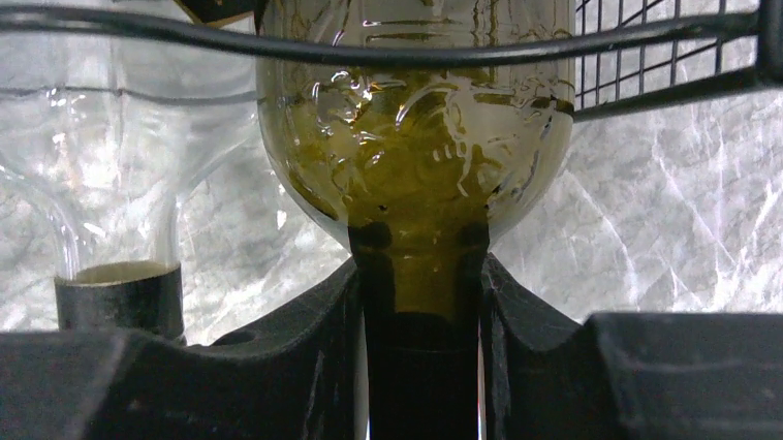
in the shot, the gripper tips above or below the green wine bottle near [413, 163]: below
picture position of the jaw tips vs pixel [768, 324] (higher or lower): higher
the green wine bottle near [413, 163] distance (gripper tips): 2 inches
